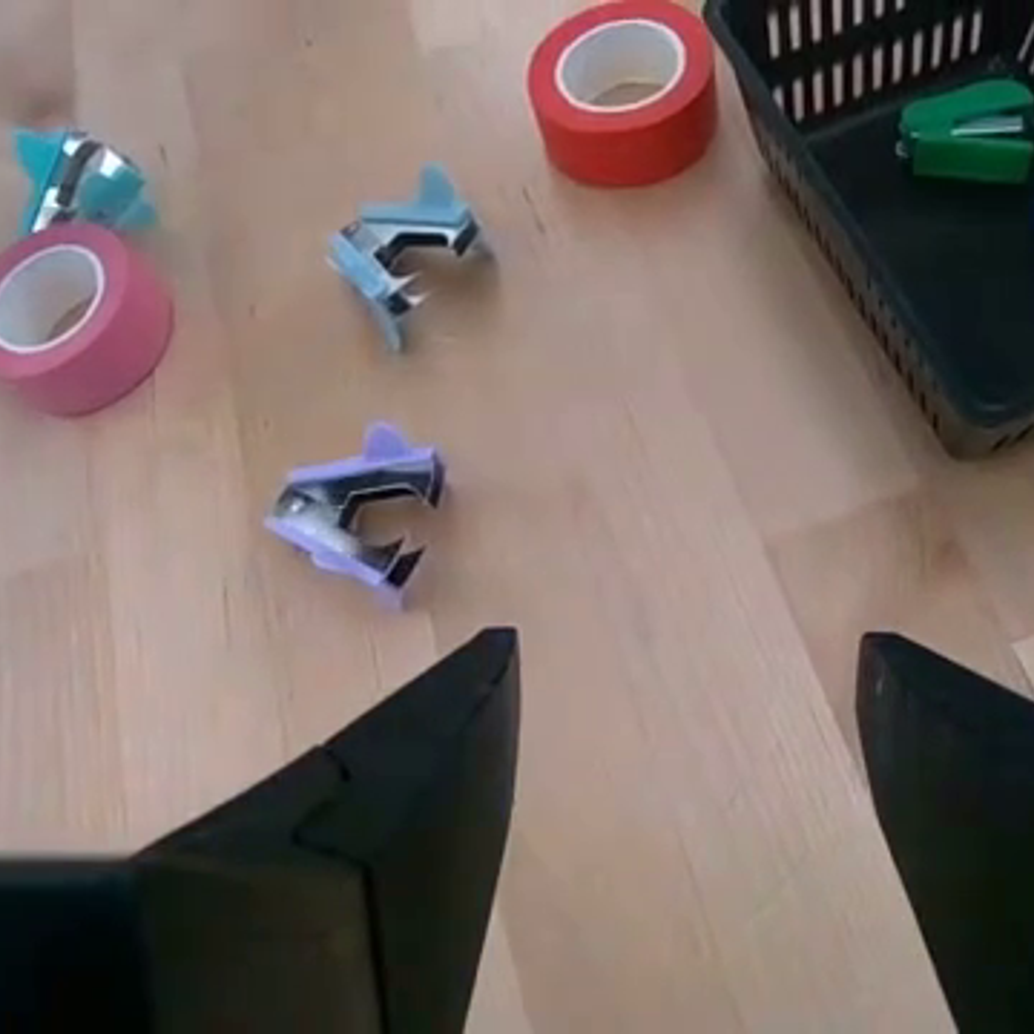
the pink tape roll at (x=70, y=311) width, estimated (centimeters): 6.4
the pink tape roll at (x=70, y=311) observed depth (centimeters): 31.6
the red tape roll at (x=630, y=44) depth (centimeters): 31.8
